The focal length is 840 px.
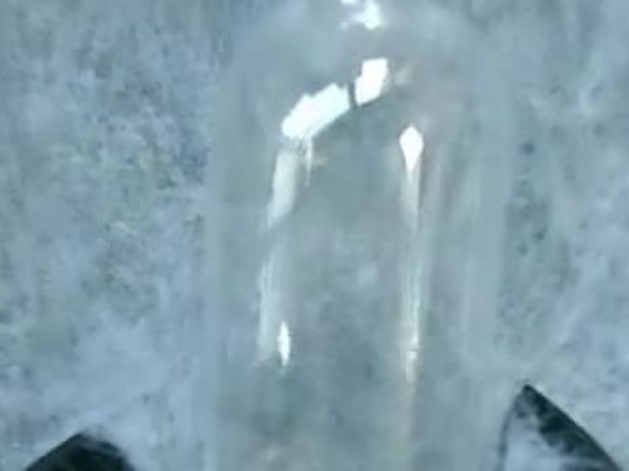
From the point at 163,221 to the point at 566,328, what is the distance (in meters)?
0.068

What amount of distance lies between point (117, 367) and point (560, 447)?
0.077m

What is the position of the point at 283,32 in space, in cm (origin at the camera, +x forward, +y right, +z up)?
(13.4, -0.5, 3.1)

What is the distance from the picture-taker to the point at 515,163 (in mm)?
137

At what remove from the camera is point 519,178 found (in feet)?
0.452

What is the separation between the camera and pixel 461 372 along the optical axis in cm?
14.4

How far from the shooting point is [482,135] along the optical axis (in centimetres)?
13.6

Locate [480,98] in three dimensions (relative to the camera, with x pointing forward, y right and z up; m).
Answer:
(0.135, 0.025, 0.021)

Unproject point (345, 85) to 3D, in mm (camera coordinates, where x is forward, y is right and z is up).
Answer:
(136, 5, 23)

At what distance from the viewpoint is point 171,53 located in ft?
0.445

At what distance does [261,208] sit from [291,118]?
0.61 inches

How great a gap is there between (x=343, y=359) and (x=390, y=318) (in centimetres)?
1.1

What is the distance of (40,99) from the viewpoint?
0.454 feet

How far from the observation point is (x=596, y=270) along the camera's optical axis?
0.140 metres

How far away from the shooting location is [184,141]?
139 mm

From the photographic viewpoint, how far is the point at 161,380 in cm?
14.9

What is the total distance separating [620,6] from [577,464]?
0.067m

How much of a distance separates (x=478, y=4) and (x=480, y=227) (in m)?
0.034
